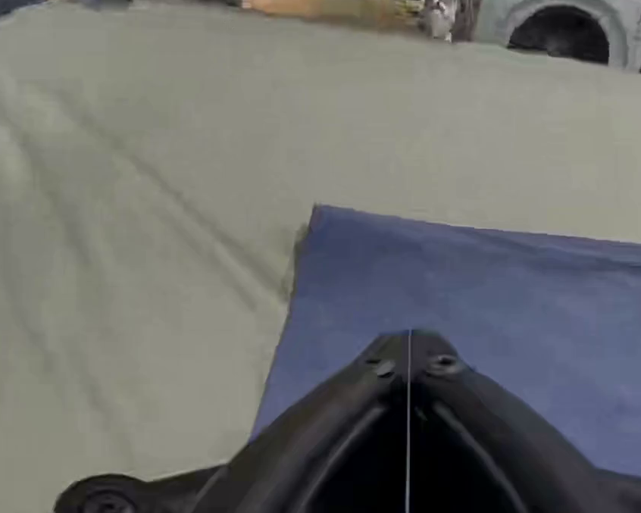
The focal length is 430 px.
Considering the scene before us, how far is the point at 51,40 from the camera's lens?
1.368 ft

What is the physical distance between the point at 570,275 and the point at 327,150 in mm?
216

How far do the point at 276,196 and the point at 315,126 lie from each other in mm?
93

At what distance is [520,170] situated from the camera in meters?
0.354

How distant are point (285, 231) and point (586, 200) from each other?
0.870 feet

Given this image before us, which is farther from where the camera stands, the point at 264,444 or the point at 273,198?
the point at 273,198

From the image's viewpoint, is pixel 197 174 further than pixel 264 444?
Yes

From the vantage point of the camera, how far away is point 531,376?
23.9 cm

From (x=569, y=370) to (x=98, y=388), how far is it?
27.3 centimetres

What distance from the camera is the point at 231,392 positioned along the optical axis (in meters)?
0.226

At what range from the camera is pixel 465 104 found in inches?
16.38

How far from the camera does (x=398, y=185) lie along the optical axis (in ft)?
1.084

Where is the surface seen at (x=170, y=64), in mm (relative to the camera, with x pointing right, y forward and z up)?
(-164, 405, 188)

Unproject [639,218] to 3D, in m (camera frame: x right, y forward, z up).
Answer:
(0.292, 0.326, 0.020)

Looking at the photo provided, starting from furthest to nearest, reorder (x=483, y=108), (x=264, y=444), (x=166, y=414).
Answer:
(x=483, y=108)
(x=166, y=414)
(x=264, y=444)

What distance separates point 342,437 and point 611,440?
223 mm

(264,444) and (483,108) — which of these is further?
(483,108)

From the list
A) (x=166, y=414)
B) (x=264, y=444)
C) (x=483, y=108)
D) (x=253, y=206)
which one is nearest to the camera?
(x=264, y=444)

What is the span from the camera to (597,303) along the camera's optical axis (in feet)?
0.887

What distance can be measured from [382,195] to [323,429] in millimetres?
255

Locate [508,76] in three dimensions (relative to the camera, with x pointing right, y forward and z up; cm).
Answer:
(23.5, 47.3, 22.2)

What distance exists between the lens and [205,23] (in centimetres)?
47.9

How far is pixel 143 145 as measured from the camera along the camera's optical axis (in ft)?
1.071
